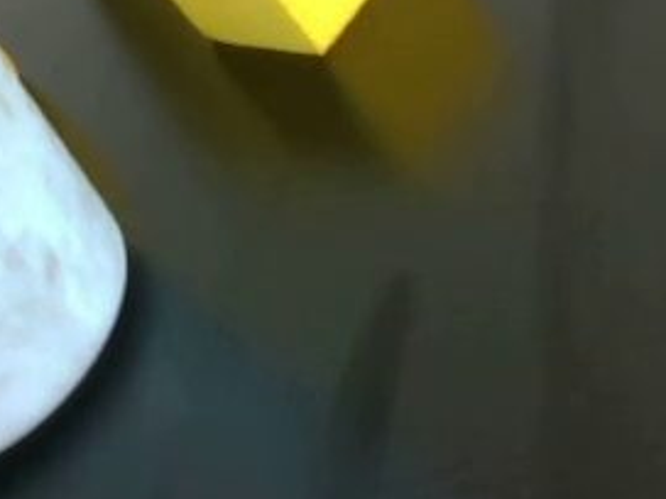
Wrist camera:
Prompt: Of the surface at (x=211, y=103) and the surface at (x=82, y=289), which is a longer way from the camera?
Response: the surface at (x=211, y=103)

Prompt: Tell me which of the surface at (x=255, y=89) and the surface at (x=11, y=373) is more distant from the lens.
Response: the surface at (x=255, y=89)

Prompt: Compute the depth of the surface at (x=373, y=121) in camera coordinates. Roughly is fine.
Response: 236 mm

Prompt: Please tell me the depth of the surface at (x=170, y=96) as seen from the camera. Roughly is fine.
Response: 274 mm

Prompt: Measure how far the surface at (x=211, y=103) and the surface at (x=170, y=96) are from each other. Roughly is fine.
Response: 13 mm

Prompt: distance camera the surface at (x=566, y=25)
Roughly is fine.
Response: 226 mm

